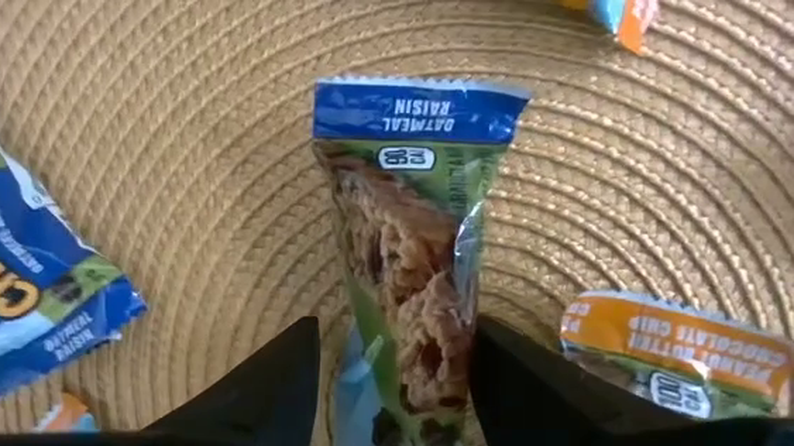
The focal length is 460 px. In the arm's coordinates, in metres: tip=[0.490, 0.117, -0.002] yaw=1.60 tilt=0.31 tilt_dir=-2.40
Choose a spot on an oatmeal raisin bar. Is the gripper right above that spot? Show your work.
Oatmeal raisin bar: at (412, 268)
Spot straight below the gripper: (389, 333)
Offset right in the image ≈ 0.007 m
Offset up in the image ≈ 0.018 m
Image right, in the arm's axes = (cos(yaw), sin(yaw)) = (cos(1.60), sin(1.60)) = (-0.029, 1.000)
Image up, in the arm's axes = (-sin(yaw), cos(yaw)) = (-1.000, -0.029)
Move = offset right × image right + offset up × image up = 0.007 × (-0.029, 1.000) + 0.018 × (-1.000, -0.029) = (-0.018, 0.006) m
New position = tip + move = (0.490, 0.117) + (-0.018, 0.006) = (0.472, 0.123) m
Distance to move = √((-0.018)² + 0.006²) = 0.019 m
Lined up (within 0.02 m)? 0.019 < 0.02, so yes
